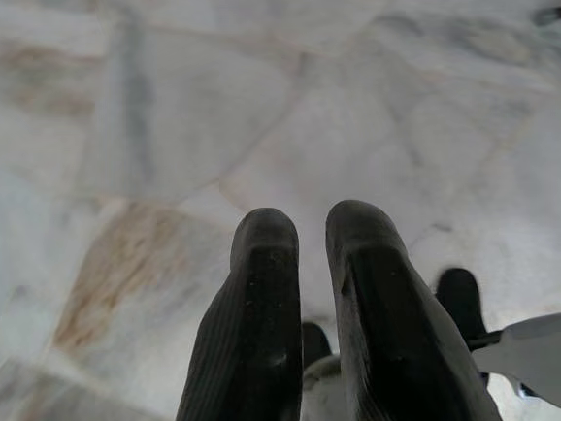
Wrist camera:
420mm — is the surface at (398,194) closer than that to the camera?
Nope.
how far away is the surface at (55,191) from the camera in this shot
(in millimeters)
673mm.
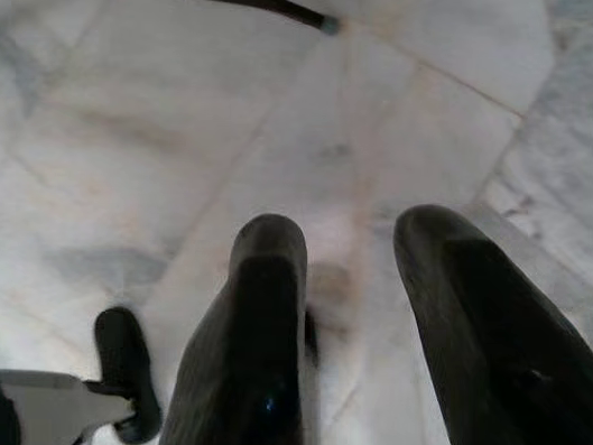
1500mm — is the surface at (260,25) closer than that to the camera?
Yep.
how far away is the surface at (48,435) from the camera in this shot
(in millimeters)
398mm.
